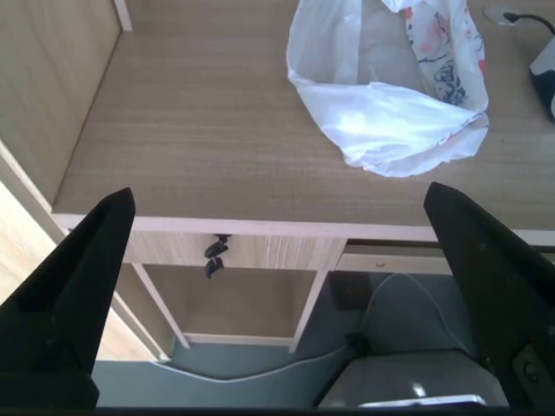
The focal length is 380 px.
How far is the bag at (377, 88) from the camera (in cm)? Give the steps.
Physical size ≈ 20.2 cm
Endpoints: (295, 88), (486, 88)
Apparent size = 486 − 295 = 191 px
Depth = focal length × physical size ÷ apparent size = 380 × 20.2 ÷ 191 = 40.2 cm
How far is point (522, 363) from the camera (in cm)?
8.3
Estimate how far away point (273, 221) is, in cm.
38.4
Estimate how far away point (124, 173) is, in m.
0.416
